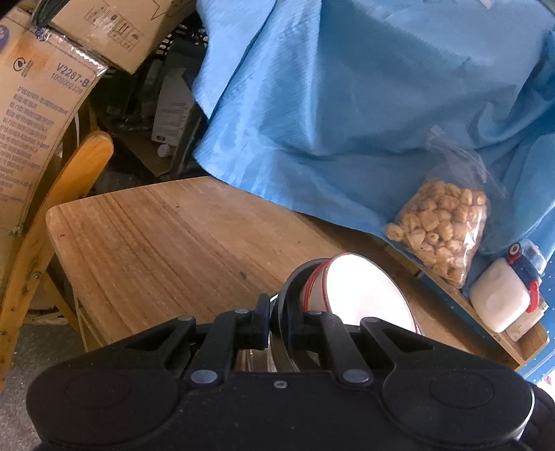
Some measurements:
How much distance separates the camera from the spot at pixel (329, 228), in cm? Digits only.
45.2

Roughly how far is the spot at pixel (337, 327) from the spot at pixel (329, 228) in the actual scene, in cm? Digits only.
37.1

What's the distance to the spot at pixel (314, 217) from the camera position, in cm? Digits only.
45.1

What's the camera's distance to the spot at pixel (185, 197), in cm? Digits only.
30.1

